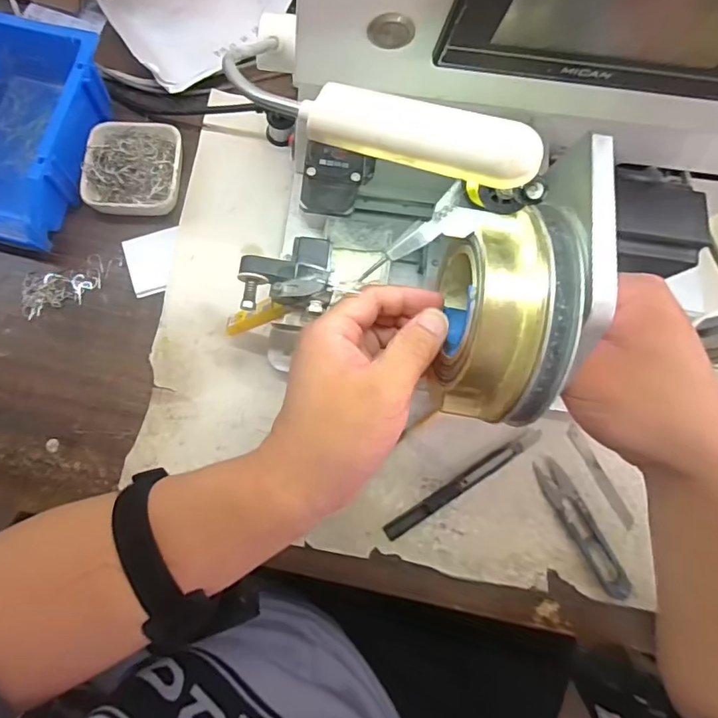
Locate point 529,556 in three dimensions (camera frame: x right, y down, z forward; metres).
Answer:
(0.122, 0.142, 0.443)

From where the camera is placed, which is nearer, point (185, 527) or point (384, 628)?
point (185, 527)

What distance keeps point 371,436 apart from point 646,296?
158 mm

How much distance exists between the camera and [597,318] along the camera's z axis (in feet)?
0.828

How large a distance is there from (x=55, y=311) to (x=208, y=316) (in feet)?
0.435

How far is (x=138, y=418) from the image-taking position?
1.343 ft

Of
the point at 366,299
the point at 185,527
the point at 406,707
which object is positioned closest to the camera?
the point at 185,527

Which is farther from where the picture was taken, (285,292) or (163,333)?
(163,333)

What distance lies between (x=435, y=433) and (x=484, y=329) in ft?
0.631

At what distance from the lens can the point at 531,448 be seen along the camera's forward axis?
1.494 ft

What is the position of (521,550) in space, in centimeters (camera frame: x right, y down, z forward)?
(11.6, 13.8, 44.2)

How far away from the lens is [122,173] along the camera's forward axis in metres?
0.404

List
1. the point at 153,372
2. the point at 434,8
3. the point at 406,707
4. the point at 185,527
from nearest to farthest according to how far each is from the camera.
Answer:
the point at 434,8 → the point at 185,527 → the point at 153,372 → the point at 406,707

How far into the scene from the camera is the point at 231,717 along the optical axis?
1.175ft

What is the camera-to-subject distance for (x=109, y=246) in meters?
0.418

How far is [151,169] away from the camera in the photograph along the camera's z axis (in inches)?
15.94

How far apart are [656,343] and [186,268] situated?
33.3cm

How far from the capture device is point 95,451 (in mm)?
401

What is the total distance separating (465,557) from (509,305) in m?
0.242

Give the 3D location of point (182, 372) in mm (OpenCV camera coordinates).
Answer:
(-148, 9, 416)

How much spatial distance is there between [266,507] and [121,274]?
0.257 meters

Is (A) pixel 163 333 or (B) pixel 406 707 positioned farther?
(B) pixel 406 707

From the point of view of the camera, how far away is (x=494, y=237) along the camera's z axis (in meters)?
0.274
